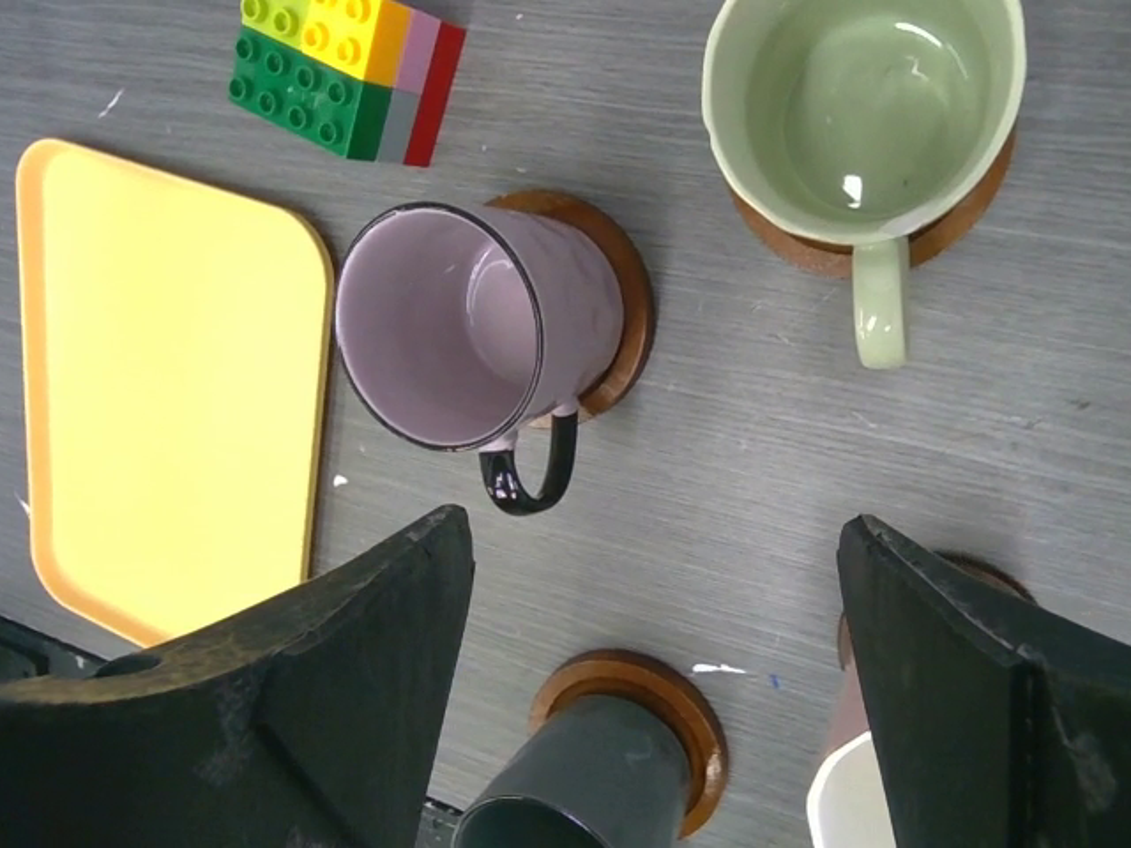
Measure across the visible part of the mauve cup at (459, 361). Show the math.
Actual size: about 9.2 cm
Opposite edges: (429, 446), (514, 212)
Size in the image = sqrt((514 - 429)^2 + (446 - 212)^2) = 249 px
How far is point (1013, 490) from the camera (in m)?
0.314
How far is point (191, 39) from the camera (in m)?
0.390
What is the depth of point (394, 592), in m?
0.108
